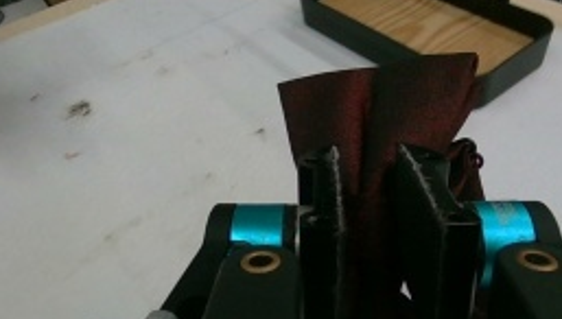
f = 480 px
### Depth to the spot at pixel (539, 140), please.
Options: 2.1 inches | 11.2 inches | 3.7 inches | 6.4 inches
11.2 inches

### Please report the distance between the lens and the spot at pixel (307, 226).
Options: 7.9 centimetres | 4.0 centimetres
7.9 centimetres

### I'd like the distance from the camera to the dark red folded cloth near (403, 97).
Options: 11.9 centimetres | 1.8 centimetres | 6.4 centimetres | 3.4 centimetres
11.9 centimetres

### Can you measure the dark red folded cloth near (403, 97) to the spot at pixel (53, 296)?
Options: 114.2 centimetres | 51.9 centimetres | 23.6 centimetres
23.6 centimetres

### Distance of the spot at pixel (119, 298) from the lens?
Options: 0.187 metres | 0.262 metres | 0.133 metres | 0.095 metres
0.262 metres

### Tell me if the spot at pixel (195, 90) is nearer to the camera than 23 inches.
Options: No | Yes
Yes

